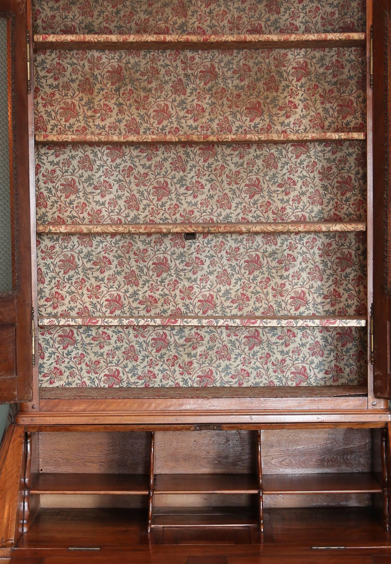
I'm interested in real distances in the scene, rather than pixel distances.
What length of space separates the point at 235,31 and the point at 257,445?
4.18 feet

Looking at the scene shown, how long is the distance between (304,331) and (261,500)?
24.2 inches

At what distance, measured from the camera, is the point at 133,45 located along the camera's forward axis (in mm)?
2797

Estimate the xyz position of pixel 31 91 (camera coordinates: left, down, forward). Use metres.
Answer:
(0.47, -0.54, 2.67)

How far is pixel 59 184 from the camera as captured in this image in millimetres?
2908

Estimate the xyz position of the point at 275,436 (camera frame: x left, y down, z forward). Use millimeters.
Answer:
(-258, 497, 2878)

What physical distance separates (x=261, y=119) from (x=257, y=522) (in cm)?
125

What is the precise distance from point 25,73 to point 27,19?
0.51 ft

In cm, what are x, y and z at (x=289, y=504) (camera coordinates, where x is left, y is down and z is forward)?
(-30, 70, 279)

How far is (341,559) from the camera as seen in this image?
92.3 inches

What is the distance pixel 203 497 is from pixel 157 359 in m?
0.47

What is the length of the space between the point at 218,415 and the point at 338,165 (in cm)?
90

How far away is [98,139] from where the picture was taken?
276 centimetres

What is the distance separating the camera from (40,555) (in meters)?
2.38

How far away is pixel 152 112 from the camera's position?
2.91 m

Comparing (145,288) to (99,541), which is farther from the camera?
(145,288)

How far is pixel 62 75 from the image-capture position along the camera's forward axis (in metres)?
2.90

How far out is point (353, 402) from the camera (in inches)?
104

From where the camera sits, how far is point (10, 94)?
8.66 feet
